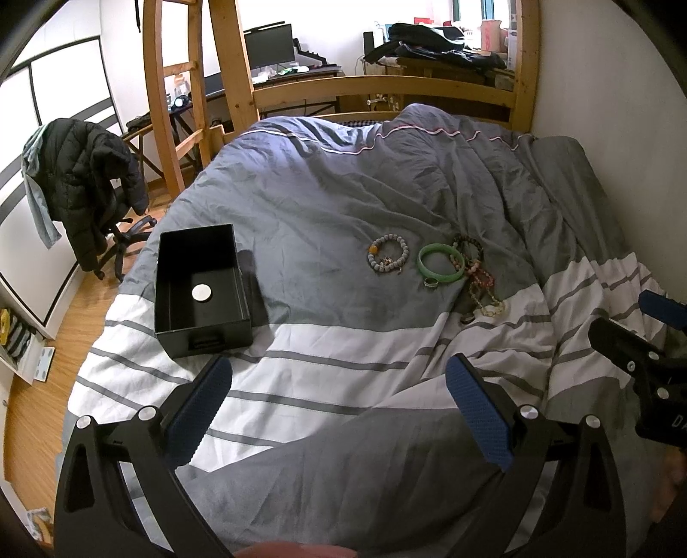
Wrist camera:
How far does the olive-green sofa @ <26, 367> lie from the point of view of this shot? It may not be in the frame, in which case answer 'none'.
none

Compute the depth of the striped duvet @ <343, 342> in camera coordinates. It may not be in the frame, in which case answer 'none'.
12.4 in

